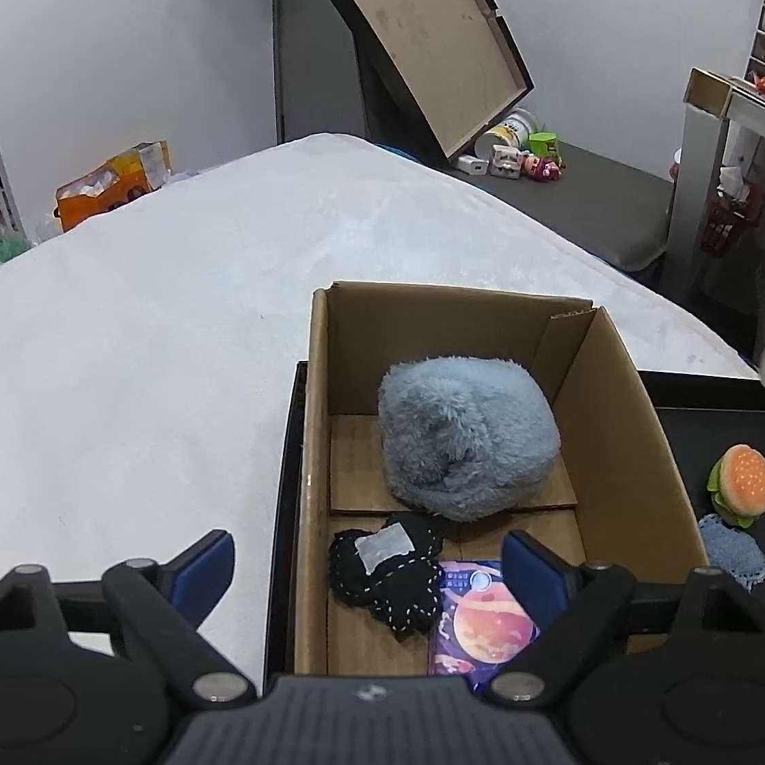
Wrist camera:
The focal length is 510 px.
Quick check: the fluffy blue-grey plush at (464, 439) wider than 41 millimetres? yes
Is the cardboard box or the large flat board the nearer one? cardboard box
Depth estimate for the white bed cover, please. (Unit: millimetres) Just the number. 353
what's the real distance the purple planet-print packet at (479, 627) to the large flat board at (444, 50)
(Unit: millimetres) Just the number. 801
